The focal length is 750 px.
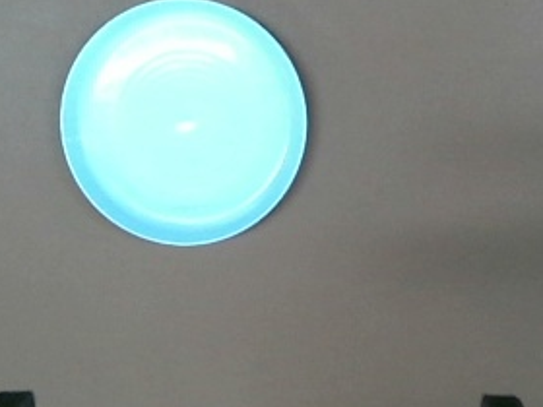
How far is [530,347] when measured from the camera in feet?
1.93

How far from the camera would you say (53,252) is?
607 mm

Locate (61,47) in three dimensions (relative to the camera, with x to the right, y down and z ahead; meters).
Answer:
(-0.162, -0.121, 0.580)

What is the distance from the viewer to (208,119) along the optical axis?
0.58 metres

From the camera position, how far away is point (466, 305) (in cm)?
58.8

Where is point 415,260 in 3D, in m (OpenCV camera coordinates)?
(0.113, 0.044, 0.586)

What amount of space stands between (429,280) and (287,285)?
111 mm

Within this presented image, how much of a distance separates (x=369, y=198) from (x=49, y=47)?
273 mm

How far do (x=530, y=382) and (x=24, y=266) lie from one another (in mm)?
412

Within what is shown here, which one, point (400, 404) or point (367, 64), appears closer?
point (367, 64)

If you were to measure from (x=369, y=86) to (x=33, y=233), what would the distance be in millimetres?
288

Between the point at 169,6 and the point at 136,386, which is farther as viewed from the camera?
the point at 136,386

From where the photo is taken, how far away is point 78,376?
0.62 metres

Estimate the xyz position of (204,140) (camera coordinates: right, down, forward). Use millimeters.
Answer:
(-51, -49, 580)

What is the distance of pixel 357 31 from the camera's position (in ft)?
1.84

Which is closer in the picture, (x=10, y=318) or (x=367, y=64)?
(x=367, y=64)

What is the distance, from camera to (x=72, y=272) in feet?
1.99

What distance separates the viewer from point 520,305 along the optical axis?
58.5 centimetres

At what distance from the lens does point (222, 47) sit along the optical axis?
56.6 centimetres

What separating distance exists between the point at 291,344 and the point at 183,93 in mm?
214

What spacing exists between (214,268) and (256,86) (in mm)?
147
